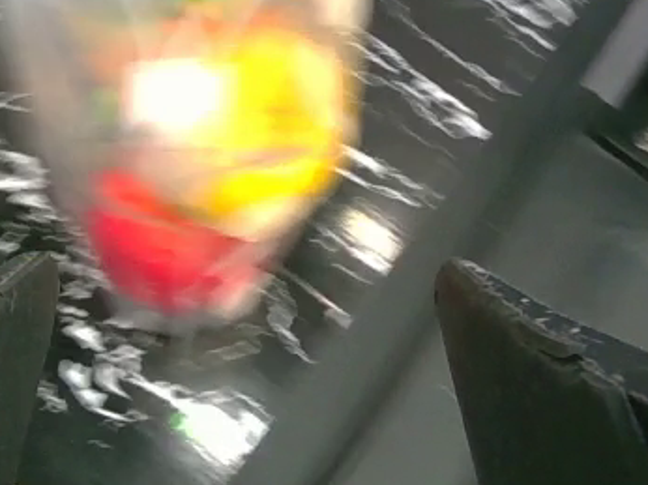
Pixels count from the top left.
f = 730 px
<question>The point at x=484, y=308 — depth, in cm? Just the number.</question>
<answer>12.6</answer>
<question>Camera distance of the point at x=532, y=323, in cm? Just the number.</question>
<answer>11.7</answer>
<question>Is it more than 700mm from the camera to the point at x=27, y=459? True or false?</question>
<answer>False</answer>
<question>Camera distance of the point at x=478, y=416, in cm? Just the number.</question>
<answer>12.1</answer>
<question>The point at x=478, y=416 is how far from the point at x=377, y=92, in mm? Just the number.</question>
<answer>317</answer>
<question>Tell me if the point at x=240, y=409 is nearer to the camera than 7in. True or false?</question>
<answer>False</answer>
